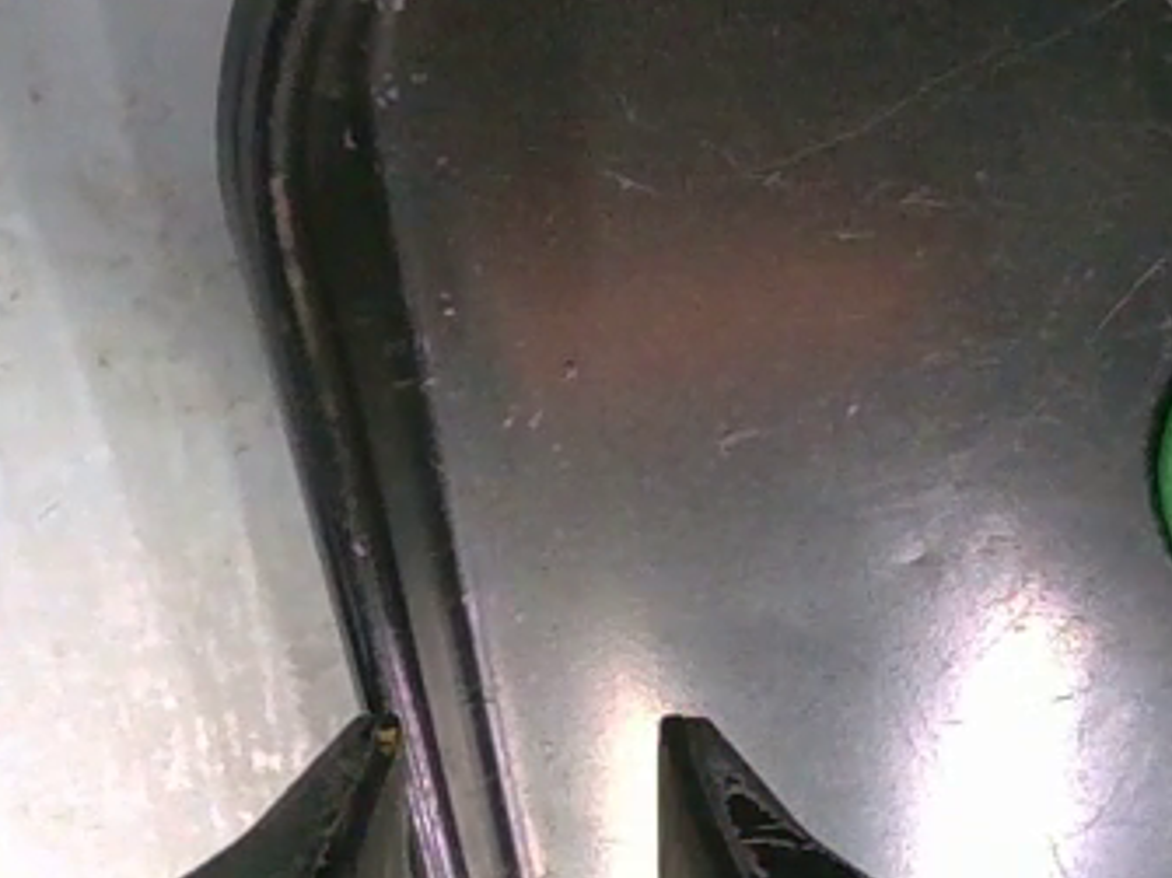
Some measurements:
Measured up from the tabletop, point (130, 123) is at 0.0 centimetres.
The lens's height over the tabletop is 14.5 centimetres.
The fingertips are 3.4 centimetres off the tabletop.
